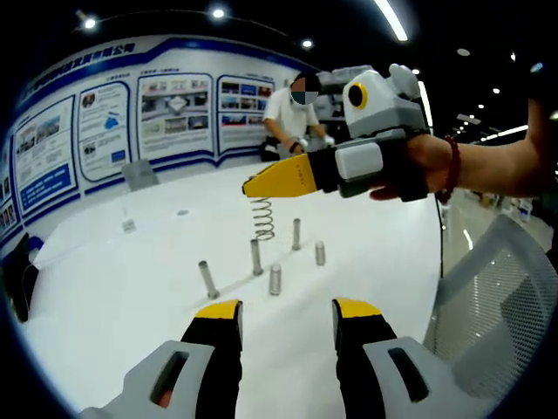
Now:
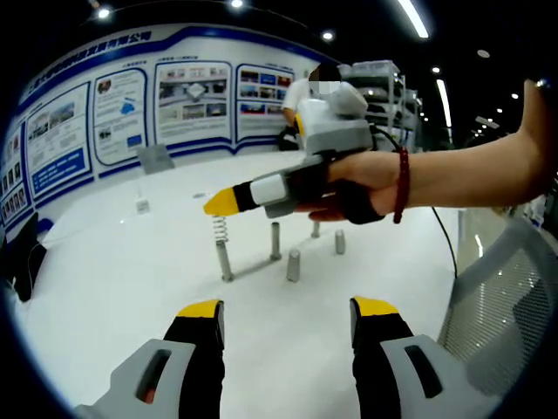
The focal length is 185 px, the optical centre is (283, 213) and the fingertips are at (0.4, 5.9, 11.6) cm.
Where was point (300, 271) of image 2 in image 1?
[281, 284]
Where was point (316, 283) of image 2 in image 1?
[299, 294]
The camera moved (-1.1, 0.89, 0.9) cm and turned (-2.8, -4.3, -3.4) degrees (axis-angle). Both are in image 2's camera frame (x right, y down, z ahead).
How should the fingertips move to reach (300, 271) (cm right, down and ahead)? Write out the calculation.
Same point in image 1: (281, 284)
Lens distortion: small
Corrected for the turn = (281, 284) rotated by (2.8, 4.3, 3.4) degrees = (291, 274)
Disparity in x = 291 - 300 = -9 px, too small to triangulate
Depth by eye ≈ 24.5 cm
Right of the camera ≈ 2.3 cm
Down from the camera ≈ 8.0 cm
From the fingertips = (right, down, depth) - fingertips = (2.3, 8.0, 24.5) - (0.4, 5.9, 11.6) = (1.9, 2.1, 12.9) cm
Is that point where the fingertips would close? no
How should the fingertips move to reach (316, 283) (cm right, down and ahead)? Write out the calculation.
Same point in image 1: (299, 294)
Lens distortion: small
Corrected for the turn = (299, 294) rotated by (2.8, 4.3, 3.4) degrees = (308, 285)
Disparity in x = 308 - 316 = -8 px, too small to triangulate
Depth by eye ≈ 22.5 cm
Right of the camera ≈ 4.4 cm
Down from the camera ≈ 9.0 cm
From the fingertips = (right, down, depth) - fingertips = (4.4, 9.0, 22.5) - (0.4, 5.9, 11.6) = (4.0, 3.1, 10.9) cm
Is that point where the fingertips would close? no
